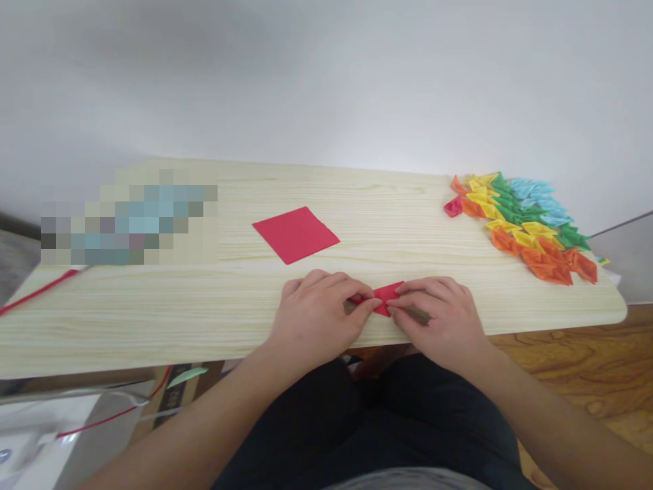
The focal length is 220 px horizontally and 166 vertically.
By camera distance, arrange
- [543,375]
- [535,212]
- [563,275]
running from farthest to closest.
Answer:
1. [543,375]
2. [535,212]
3. [563,275]

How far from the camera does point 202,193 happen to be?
0.388 meters

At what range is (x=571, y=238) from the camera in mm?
283

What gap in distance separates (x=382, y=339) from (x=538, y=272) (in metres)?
0.281

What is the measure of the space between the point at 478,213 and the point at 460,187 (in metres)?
0.080

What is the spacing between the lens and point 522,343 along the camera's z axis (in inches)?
29.86

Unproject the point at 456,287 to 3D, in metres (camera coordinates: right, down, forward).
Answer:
(0.161, 0.072, 0.240)

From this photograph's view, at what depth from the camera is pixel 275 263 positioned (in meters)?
0.325

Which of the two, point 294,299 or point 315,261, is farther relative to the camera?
point 315,261

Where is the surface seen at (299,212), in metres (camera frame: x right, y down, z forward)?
(-0.039, -0.068, 0.369)

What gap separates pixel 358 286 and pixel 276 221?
0.191 m

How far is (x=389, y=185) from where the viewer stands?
1.287ft

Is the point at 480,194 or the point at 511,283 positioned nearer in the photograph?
the point at 511,283

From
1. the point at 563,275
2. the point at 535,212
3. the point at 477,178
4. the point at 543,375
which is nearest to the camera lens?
the point at 563,275

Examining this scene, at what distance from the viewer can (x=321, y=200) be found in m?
0.383

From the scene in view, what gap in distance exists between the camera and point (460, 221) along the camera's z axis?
34.0cm

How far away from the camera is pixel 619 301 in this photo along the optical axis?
229 mm

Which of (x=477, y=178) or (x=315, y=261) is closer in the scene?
(x=315, y=261)

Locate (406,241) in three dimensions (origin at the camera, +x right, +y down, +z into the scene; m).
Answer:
(0.126, -0.008, 0.326)

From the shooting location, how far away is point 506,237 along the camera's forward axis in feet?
0.982

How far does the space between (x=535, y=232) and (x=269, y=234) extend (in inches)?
17.97

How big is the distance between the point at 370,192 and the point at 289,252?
19.7 centimetres

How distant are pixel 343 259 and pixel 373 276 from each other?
0.053 metres
